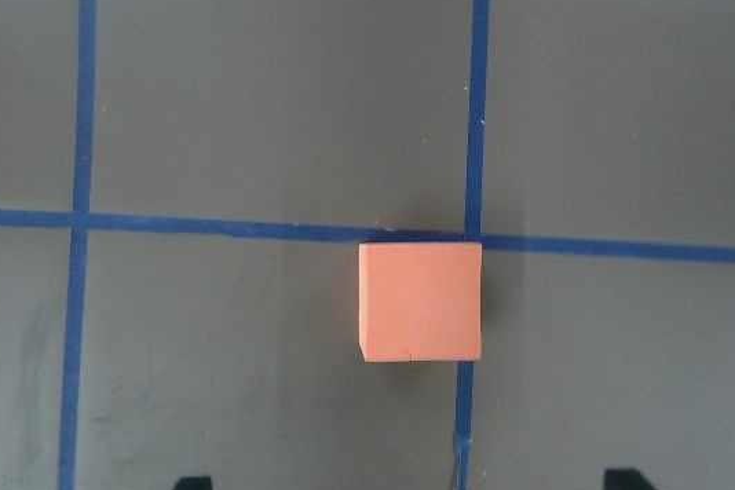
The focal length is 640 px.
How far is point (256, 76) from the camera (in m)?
0.381
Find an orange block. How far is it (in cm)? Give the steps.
Position in the image: (419, 288)
Edge pixels: (359, 302), (479, 302)
Size in the image = 479 - 359 = 120 px
Physical size ≈ 6.2 cm
Distance = focal length × physical size / size in the image = 640 × 6.2 / 120 = 33.1 cm
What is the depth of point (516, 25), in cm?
38.5
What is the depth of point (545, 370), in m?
0.391
